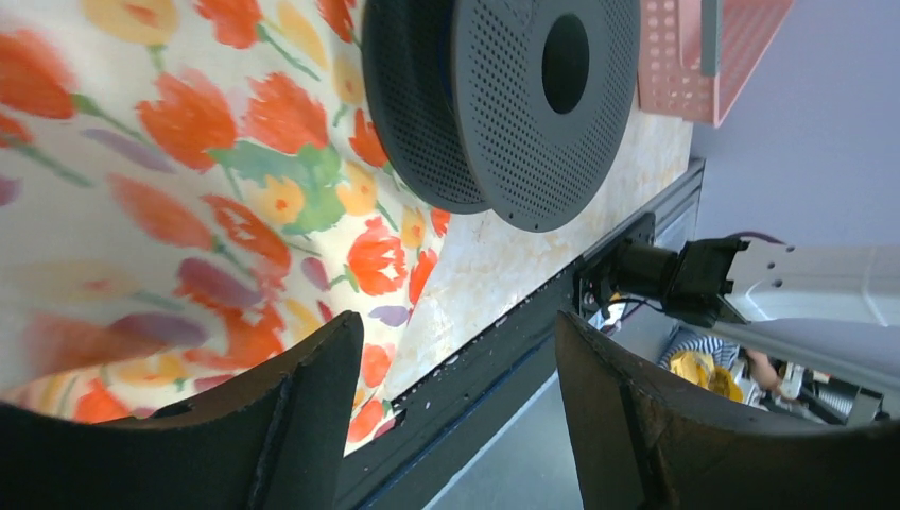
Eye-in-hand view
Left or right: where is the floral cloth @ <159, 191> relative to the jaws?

left

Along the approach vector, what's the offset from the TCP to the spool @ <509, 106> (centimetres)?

~12.5 centimetres

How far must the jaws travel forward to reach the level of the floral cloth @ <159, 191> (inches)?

~1.3 inches

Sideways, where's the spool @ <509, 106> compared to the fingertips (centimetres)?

right 2.6 centimetres

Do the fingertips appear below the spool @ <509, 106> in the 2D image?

yes

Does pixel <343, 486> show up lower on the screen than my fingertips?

yes

